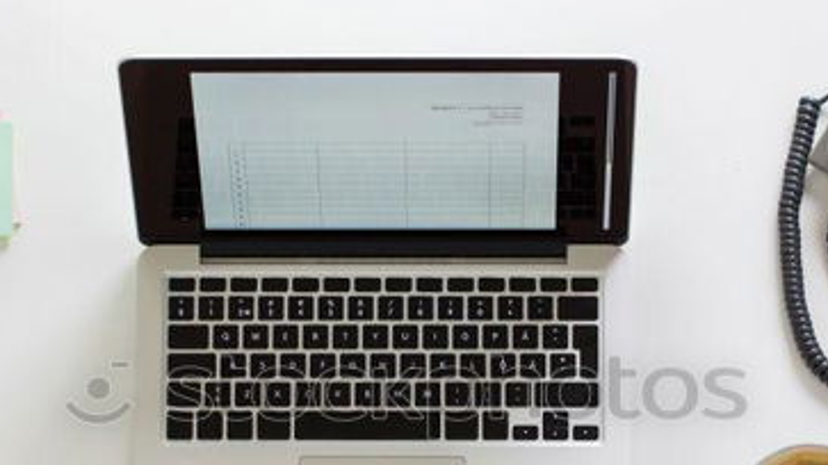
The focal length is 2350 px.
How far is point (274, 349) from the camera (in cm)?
144.9
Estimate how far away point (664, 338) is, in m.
1.47
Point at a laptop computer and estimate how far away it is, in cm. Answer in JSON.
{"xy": [379, 320], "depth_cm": 145.0}
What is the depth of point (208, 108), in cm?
138.2
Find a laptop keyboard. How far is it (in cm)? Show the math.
Pixel: (384, 361)
Opposite edges: (169, 356), (598, 361)
Size in pixels = sqrt((598 - 169)**2 + (361 - 356)**2) = 429 px
Physical size ~ 26.4 cm
Depth = focal length * physical size / size in pixels = 2350 * 26.4 / 429 = 144.6 cm
